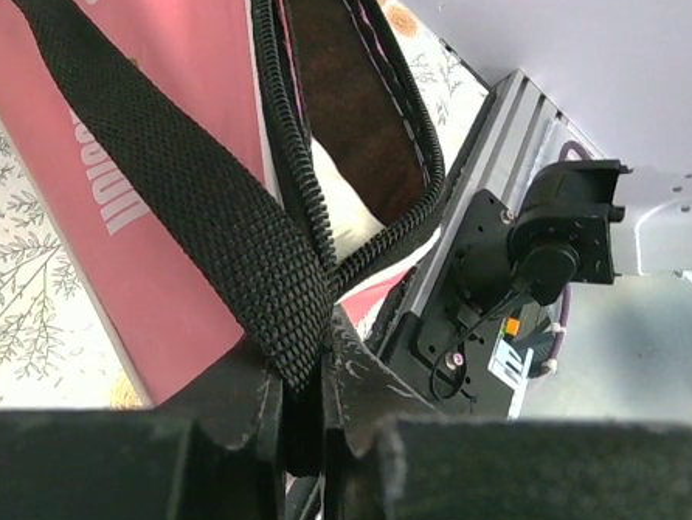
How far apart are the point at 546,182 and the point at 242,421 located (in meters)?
0.419

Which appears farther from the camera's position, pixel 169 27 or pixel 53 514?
pixel 169 27

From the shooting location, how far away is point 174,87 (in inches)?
5.92

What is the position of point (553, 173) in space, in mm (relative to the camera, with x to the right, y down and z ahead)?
(155, -66, 462)

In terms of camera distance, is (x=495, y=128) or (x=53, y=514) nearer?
(x=53, y=514)

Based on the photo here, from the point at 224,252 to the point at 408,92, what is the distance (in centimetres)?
7.9

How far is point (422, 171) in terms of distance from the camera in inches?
5.85

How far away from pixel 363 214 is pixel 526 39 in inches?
24.98

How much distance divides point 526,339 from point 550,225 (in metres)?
0.164

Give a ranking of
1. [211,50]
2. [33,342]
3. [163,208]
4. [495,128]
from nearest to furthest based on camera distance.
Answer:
1. [163,208]
2. [211,50]
3. [33,342]
4. [495,128]

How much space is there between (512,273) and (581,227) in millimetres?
72

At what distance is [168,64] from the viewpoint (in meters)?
0.153

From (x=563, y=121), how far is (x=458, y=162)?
217 millimetres

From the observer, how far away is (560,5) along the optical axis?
0.652 meters

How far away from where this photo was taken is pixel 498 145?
0.642 m

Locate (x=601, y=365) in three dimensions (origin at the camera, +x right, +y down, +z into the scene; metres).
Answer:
(0.248, 0.102, 0.607)

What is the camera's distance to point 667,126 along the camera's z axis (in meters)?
0.704

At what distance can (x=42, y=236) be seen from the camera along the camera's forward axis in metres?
0.348

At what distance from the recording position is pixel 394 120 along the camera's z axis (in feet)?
0.518

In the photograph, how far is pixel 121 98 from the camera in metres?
0.130

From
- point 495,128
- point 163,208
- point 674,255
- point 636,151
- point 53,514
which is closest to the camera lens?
point 53,514

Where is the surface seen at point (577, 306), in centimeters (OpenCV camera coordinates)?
(23.0, 4.6, 61.8)

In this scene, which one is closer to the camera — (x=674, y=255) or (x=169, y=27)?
(x=169, y=27)
